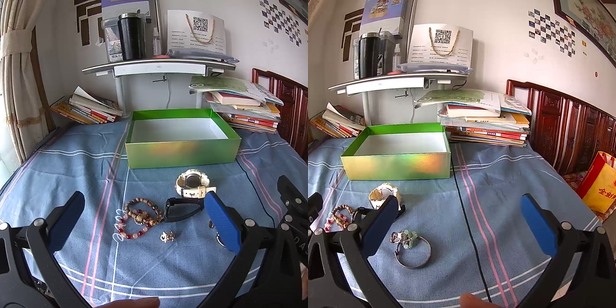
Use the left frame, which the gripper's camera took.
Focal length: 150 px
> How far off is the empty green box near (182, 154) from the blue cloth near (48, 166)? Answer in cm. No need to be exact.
38 centimeters
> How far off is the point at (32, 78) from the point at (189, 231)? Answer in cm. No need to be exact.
66 centimeters
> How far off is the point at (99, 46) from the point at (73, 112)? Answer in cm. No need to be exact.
33 centimeters
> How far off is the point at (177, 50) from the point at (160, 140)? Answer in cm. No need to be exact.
29 centimeters
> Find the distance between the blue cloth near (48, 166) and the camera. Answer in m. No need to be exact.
0.36 meters
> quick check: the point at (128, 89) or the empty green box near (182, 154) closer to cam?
the empty green box near (182, 154)
